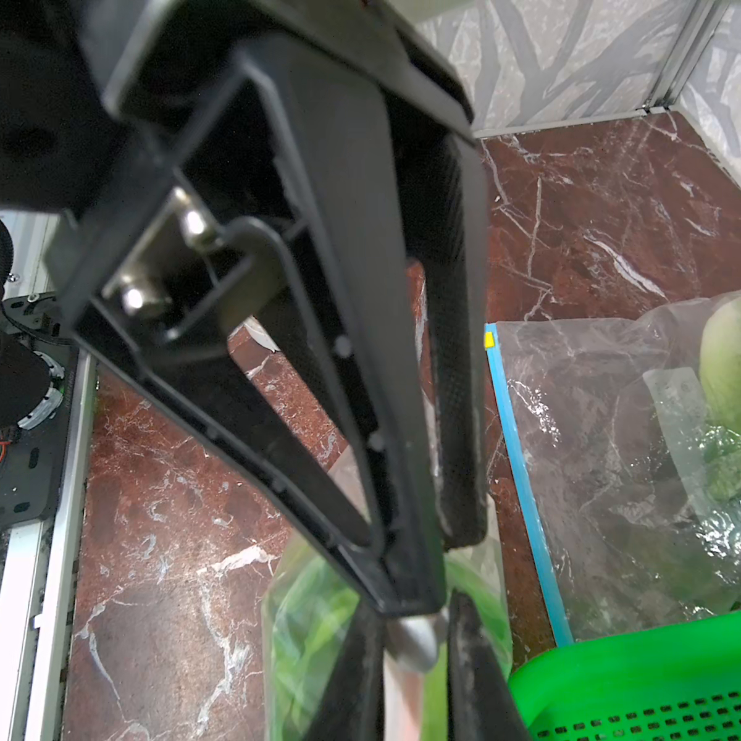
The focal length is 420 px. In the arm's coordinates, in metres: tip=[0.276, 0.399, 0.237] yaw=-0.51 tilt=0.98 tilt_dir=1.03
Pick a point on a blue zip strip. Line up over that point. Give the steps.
Blue zip strip: at (525, 489)
Going straight down, the gripper lands at: (414, 611)
Offset right in the picture ~ 0.099 m
Offset up in the picture ~ 0.087 m
Picture right, in the arm's axes = (cos(yaw), sin(yaw)) = (cos(-0.51), sin(-0.51)) = (0.873, -0.488)
Picture up, in the arm's axes = (-sin(yaw), cos(yaw)) = (0.488, 0.873)
Move = offset right * picture right + offset up * picture up = 0.099 * (0.873, -0.488) + 0.087 * (0.488, 0.873) = (0.129, 0.028) m
New position = tip + move = (0.276, 0.399) + (0.129, 0.028) = (0.405, 0.427) m
Length of the move = sqrt(0.129**2 + 0.028**2) = 0.132 m
Lined up before the move (within 0.02 m)? 0.132 >= 0.02, so no
